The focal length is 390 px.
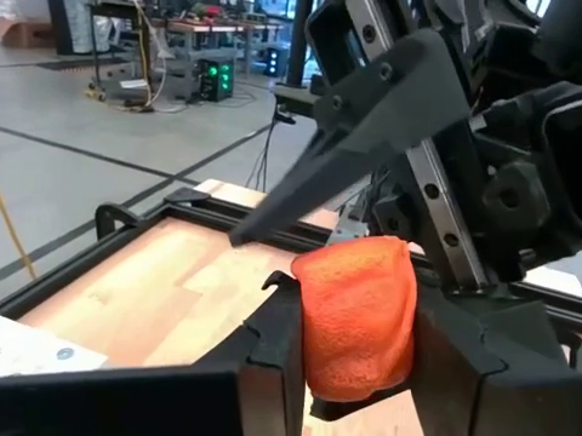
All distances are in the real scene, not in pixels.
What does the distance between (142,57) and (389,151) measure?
16.504 feet

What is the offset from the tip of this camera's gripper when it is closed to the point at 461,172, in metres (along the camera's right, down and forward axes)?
(0.043, -0.036, 0.027)

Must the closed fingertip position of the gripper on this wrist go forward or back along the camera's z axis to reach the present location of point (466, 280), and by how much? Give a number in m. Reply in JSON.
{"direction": "forward", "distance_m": 0.033}

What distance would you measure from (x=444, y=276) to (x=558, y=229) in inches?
1.73

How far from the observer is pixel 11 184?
2558 mm

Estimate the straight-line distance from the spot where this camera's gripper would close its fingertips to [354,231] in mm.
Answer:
579

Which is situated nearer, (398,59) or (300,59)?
(398,59)

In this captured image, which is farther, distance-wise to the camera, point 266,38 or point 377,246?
point 266,38

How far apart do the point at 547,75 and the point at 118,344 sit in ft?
1.494

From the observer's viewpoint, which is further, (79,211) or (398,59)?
(79,211)

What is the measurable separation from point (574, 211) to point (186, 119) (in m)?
4.417

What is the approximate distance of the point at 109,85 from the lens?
14.562 ft

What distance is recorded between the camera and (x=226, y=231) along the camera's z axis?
66.9cm

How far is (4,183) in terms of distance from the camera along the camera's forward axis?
2.563 metres

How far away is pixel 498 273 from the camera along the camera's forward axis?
0.457ft

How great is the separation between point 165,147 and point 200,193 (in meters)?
2.921

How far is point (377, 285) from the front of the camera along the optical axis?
0.278 feet

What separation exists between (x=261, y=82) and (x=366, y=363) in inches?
246.99

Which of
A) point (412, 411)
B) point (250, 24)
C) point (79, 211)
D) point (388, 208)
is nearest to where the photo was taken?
point (388, 208)

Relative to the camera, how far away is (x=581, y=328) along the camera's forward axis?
0.534m

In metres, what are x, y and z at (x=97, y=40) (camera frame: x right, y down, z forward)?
(-2.304, -2.124, 4.839)

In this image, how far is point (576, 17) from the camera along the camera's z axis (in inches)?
5.87

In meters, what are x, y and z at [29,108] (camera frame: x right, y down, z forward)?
(-2.478, -1.043, 3.883)

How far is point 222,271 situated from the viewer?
575mm

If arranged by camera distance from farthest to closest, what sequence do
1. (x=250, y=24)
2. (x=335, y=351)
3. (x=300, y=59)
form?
(x=250, y=24)
(x=300, y=59)
(x=335, y=351)

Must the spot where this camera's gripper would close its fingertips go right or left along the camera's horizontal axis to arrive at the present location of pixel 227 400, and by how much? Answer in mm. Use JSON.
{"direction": "left", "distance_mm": 23}

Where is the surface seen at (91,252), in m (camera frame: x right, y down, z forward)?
(-0.273, 0.048, 0.555)
